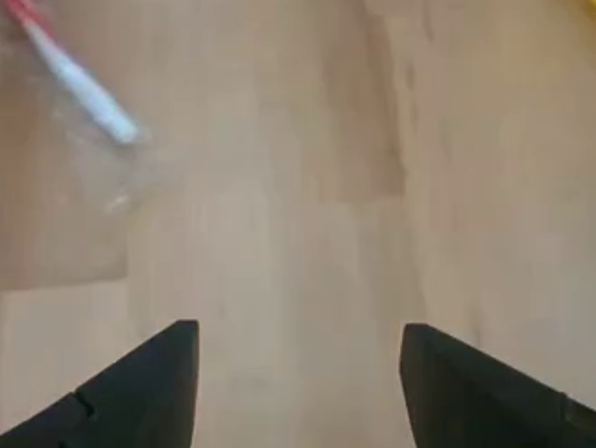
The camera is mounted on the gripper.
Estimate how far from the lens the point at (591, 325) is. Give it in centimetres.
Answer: It's roughly 18.4 cm from the lens.
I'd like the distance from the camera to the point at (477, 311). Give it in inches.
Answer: It's 7.3 in away.
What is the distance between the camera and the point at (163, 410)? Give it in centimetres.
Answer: Estimated at 7.6 cm.
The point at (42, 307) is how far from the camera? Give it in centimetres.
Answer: Roughly 18.1 cm.
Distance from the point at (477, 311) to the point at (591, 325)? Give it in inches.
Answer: About 1.4 in apart.
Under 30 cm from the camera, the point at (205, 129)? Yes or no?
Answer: yes
